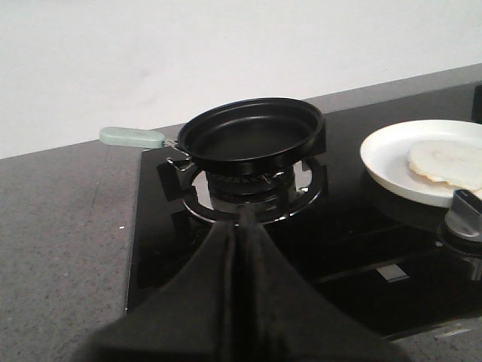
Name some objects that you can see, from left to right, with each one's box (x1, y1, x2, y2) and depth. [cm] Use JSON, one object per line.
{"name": "black gas stove", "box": [127, 83, 482, 339], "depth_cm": 33.5}
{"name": "black frying pan", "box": [178, 98, 323, 176], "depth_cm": 45.3}
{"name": "white plate", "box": [360, 120, 482, 207], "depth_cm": 46.9}
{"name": "flatbread", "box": [407, 140, 482, 192], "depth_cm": 40.5}
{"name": "silver stove knob", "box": [445, 189, 482, 243], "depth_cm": 32.5}

